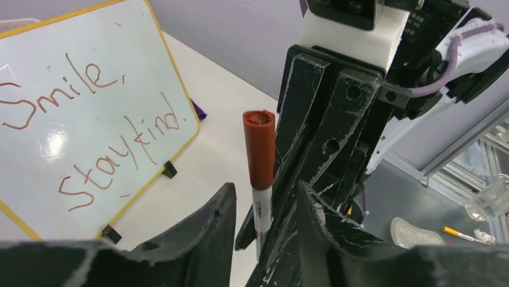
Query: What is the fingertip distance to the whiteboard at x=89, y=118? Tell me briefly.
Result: The whiteboard at x=89, y=118 lies roughly 37 centimetres from the fingertips.
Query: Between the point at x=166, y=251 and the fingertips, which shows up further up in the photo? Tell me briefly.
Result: In the photo, the fingertips appear further up.
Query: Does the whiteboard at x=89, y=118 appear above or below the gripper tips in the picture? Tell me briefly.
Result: In the picture, the whiteboard at x=89, y=118 is above the gripper tips.
